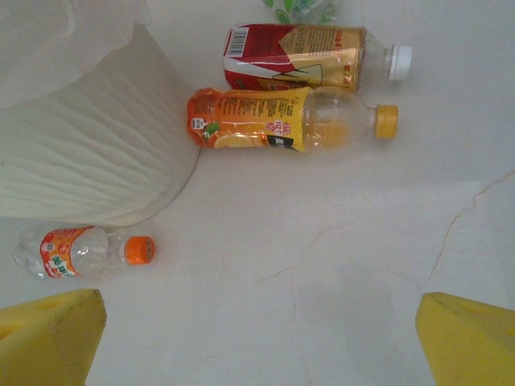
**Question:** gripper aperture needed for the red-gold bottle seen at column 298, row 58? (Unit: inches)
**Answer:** 2.2 inches

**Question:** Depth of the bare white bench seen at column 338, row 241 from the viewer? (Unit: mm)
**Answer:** 306 millimeters

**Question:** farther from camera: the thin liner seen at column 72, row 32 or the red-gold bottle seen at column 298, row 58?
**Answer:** the red-gold bottle

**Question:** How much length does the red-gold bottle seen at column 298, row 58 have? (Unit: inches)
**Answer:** 7.0 inches

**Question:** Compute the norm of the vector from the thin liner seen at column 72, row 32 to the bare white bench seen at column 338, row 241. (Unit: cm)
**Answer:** 26.0 centimeters

